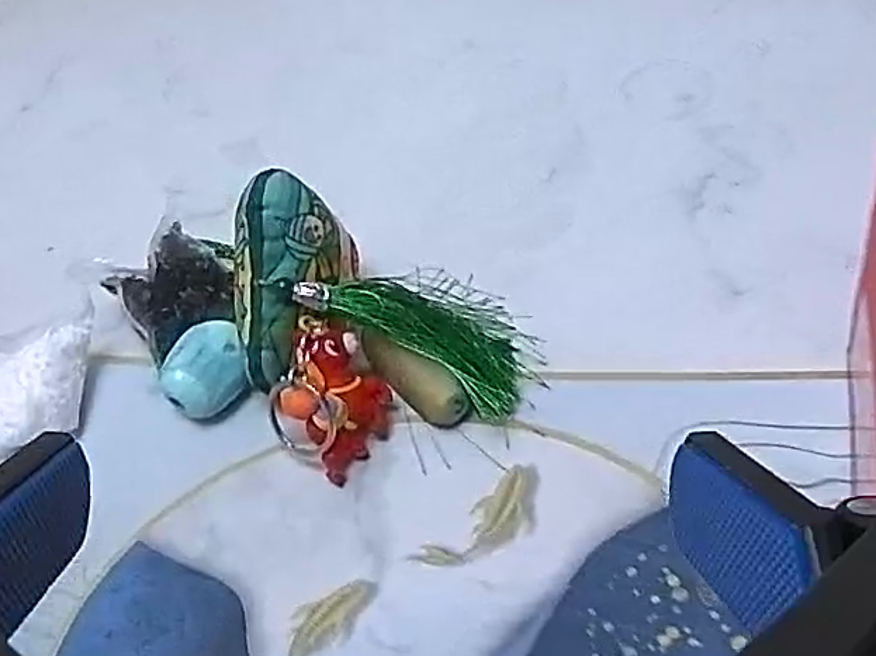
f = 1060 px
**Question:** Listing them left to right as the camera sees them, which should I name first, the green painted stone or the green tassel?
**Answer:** the green painted stone

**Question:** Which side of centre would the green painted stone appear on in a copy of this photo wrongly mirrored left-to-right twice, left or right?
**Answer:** left

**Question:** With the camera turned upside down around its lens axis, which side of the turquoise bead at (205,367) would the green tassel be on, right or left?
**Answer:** left

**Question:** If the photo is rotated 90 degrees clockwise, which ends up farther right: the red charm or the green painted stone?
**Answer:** the green painted stone

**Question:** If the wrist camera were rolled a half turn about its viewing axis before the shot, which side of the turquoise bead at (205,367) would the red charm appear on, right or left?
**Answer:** left

